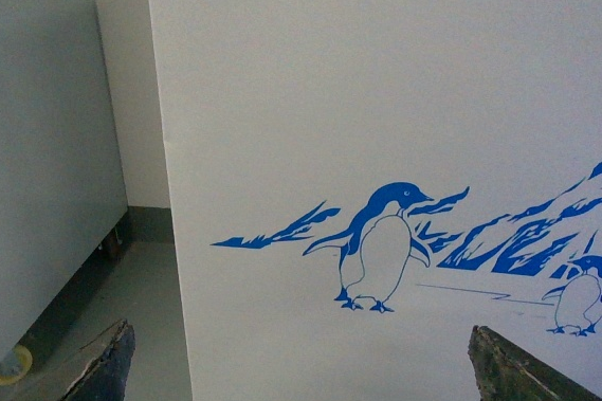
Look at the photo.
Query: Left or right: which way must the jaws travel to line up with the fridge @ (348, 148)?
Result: Right
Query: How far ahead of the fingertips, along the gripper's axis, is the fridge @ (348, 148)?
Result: About 24 cm
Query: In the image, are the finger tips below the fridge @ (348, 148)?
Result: Yes
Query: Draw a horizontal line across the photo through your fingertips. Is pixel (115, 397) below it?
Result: Yes
